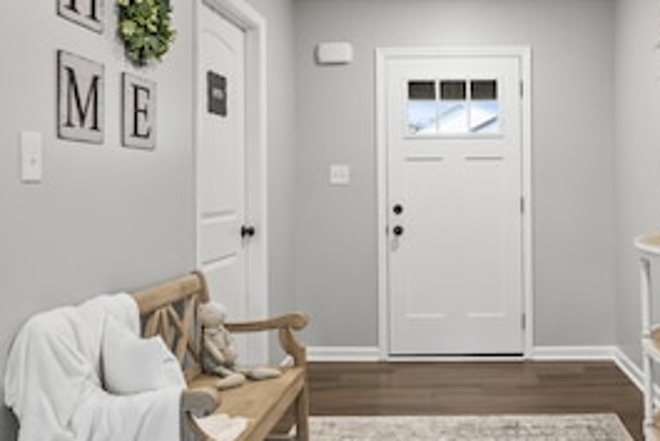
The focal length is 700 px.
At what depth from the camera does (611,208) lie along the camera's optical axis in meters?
4.43

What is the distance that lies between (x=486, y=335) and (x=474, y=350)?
0.42 ft

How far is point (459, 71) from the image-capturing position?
455cm

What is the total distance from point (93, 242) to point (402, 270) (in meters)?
2.73

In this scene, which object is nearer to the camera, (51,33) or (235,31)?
(51,33)

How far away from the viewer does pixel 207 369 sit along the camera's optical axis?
2.76 m

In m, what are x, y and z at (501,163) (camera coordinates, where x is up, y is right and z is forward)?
(0.38, 1.16, 4.54)

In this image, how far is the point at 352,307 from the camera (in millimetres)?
4781

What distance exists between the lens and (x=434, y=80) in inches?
180

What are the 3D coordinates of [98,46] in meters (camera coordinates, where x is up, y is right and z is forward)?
(0.54, -0.68, 2.28)

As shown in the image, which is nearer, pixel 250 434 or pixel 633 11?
pixel 250 434

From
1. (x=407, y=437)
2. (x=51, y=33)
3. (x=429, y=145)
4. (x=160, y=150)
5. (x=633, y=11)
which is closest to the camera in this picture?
(x=51, y=33)

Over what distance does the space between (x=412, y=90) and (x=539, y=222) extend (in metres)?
1.22

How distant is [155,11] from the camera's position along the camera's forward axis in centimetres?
248

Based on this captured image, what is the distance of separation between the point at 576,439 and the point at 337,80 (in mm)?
2715

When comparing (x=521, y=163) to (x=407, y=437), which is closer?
(x=407, y=437)

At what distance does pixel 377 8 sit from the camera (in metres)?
4.61

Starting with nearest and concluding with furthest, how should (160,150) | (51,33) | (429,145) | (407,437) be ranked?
(51,33) < (160,150) < (407,437) < (429,145)

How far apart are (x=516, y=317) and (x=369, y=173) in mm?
1371

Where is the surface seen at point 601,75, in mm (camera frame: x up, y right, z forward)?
(964, 1817, 4402)

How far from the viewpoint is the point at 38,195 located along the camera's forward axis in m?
1.97

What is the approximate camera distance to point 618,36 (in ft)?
13.9

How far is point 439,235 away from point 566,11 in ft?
5.66
